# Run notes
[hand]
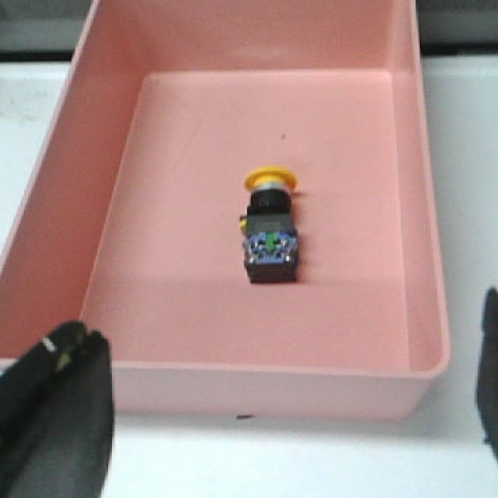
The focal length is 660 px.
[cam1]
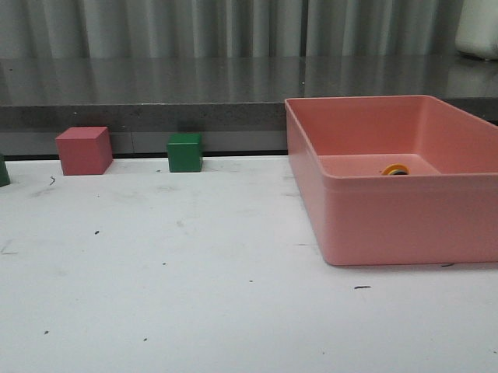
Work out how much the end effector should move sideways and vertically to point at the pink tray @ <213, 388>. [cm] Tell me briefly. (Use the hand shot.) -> About 3.7 cm left and 15.2 cm down.
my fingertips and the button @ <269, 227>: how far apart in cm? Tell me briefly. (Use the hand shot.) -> Distance is 32.8 cm.
